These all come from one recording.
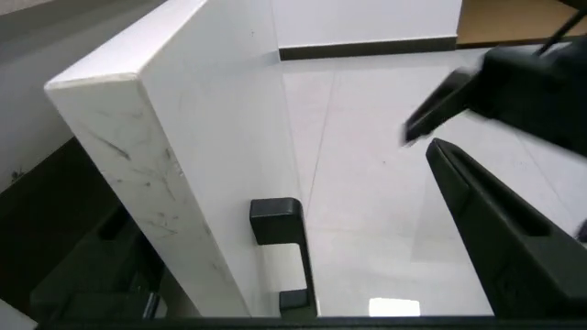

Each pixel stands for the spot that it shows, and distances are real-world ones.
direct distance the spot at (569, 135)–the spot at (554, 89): 1.1 inches.
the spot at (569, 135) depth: 6.7 inches.
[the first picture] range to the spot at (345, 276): 30.1 inches.
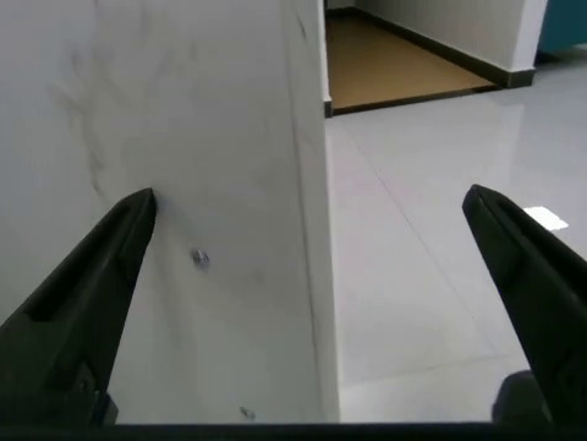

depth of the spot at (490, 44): 78.6 inches.
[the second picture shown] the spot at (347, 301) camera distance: 38.2 inches.
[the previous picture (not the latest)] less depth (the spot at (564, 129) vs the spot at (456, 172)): The spot at (456, 172).
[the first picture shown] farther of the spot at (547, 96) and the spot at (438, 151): The spot at (547, 96).
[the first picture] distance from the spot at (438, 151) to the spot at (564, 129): 4.4 inches.
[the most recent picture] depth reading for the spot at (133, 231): 4.3 inches.
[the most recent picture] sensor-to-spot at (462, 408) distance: 28.5 inches.
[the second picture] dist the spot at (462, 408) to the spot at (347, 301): 13.2 inches.
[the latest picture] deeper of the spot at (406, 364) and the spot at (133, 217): The spot at (406, 364).
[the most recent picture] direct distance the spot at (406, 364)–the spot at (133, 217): 31.1 inches.
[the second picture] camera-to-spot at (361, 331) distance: 34.8 inches.
